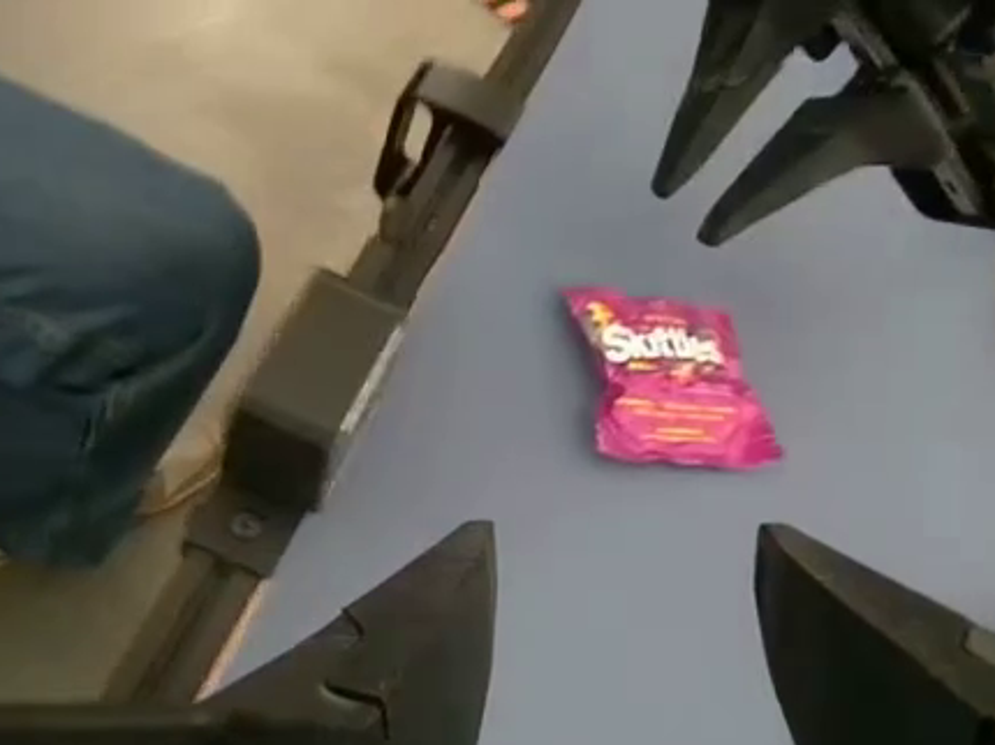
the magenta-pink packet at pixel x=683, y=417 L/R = right
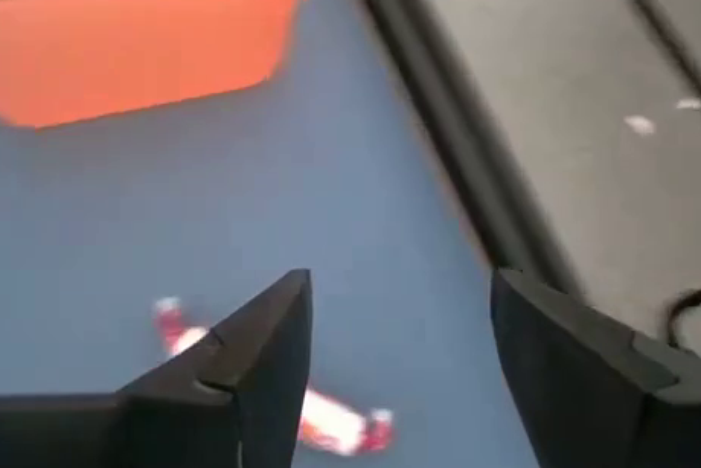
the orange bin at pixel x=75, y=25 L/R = left
